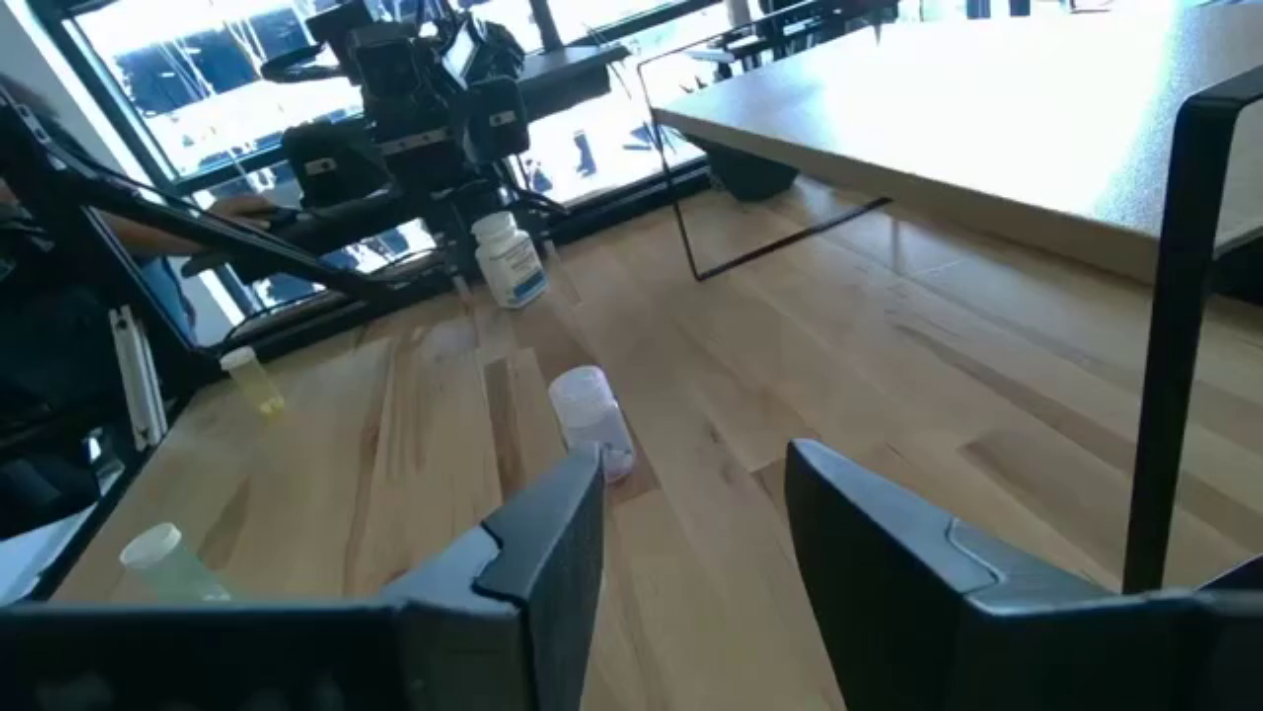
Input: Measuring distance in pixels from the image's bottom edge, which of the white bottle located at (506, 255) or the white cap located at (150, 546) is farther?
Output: The white bottle
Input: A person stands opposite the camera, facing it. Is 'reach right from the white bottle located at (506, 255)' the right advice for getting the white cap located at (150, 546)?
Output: Yes
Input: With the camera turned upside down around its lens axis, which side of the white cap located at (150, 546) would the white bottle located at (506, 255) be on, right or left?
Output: Left
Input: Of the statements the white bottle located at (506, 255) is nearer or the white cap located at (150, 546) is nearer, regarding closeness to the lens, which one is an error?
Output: The white bottle is nearer
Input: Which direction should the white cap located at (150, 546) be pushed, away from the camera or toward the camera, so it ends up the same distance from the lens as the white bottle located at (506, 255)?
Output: Away from the camera
